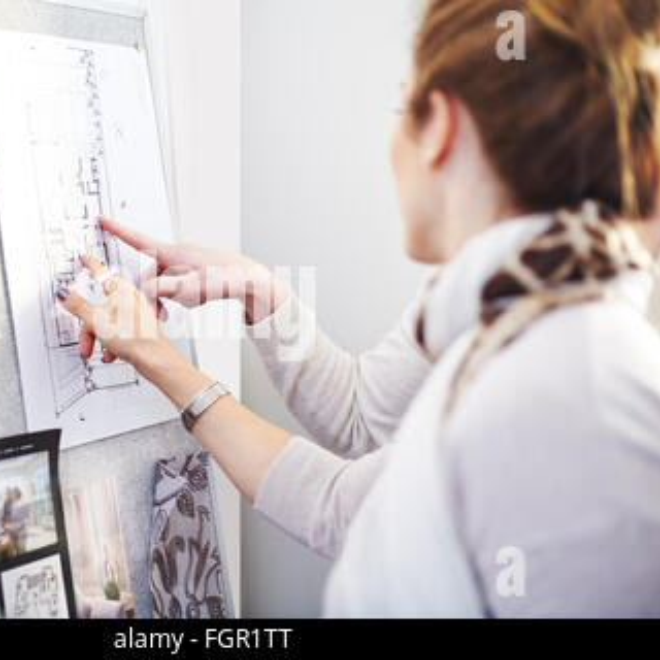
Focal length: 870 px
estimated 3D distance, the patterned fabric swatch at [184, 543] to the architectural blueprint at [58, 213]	0.383 meters.
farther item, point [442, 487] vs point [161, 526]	Point [161, 526].
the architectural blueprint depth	0.852 meters.
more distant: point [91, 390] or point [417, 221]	Point [91, 390].
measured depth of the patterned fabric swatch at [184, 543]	0.952 meters.
